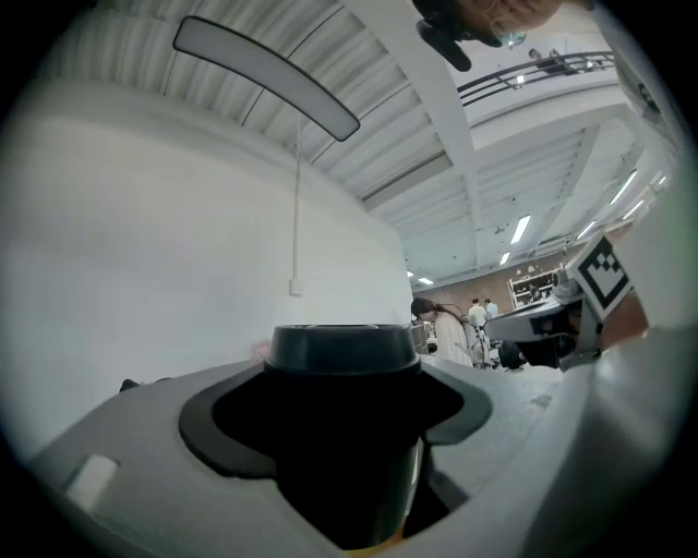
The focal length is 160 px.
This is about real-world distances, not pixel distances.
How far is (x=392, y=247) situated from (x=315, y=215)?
1.387m

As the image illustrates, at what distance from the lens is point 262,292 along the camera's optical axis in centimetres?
78.9

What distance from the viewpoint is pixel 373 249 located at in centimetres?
184.8

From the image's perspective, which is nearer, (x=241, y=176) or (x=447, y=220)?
(x=241, y=176)

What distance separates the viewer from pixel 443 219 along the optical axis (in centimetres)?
250.3

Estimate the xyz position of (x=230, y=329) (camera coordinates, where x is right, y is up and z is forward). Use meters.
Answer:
(-0.511, -0.236, 0.625)

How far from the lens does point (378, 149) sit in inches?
52.27

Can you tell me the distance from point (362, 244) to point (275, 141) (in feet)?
4.215

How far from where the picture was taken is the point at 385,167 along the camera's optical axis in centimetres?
153.4

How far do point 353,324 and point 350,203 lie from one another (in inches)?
51.31

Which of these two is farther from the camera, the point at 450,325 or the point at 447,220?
the point at 447,220

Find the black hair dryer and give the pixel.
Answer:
(339, 360)

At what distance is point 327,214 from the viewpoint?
4.553ft

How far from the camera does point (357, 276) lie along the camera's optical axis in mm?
1457

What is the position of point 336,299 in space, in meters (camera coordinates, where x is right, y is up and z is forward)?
(-0.068, -0.164, 1.183)

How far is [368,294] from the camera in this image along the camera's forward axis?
1508 mm

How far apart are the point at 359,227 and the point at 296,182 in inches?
31.61

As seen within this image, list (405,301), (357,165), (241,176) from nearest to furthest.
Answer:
(241,176) → (357,165) → (405,301)
